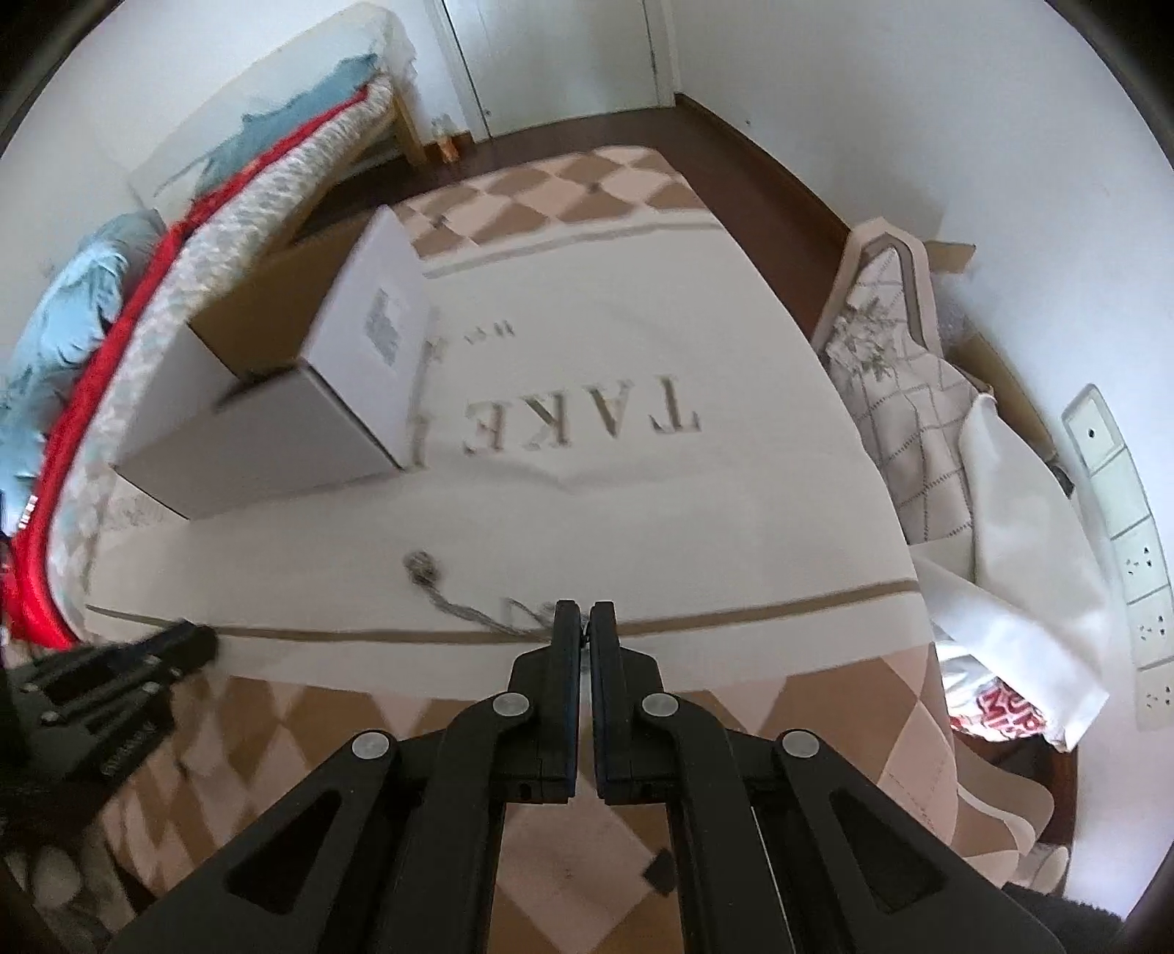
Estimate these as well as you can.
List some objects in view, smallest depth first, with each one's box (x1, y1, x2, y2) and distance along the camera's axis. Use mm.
1. white cardboard box: [114, 208, 430, 518]; 129 mm
2. white cloth: [87, 212, 932, 698]; 182 mm

